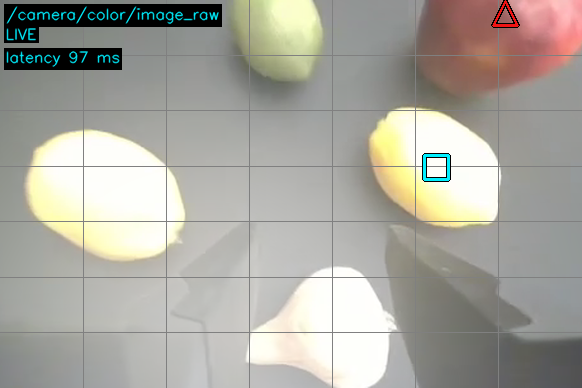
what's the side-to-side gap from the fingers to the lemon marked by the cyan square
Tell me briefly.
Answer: 56 millimeters right or so.
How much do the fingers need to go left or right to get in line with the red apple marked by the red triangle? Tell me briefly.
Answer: From here, 86 millimeters right.
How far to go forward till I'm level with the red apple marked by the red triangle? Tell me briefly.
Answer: The red apple marked by the red triangle is 99 millimeters ahead.
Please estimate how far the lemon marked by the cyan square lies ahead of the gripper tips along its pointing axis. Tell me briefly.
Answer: Close to 78 millimeters.
